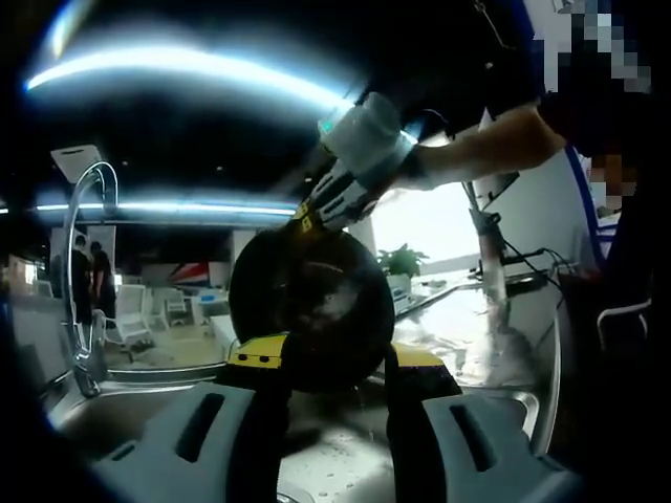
### Is pixel (315, 274) more distant from the camera than 39 centimetres?
no

